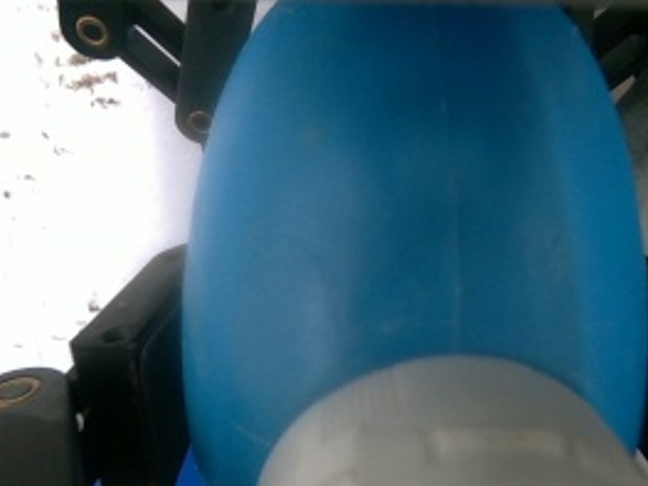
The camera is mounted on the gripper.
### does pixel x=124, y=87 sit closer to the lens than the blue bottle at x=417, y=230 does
no

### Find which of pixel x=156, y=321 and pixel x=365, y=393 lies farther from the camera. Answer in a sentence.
Pixel x=156, y=321 is the farther one.

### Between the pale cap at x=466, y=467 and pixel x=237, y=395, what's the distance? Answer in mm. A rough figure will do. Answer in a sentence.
I'd say 30 mm.

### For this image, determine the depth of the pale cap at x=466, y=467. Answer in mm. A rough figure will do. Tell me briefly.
48 mm from the camera.

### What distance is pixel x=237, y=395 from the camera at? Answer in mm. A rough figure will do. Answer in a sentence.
That's 66 mm.

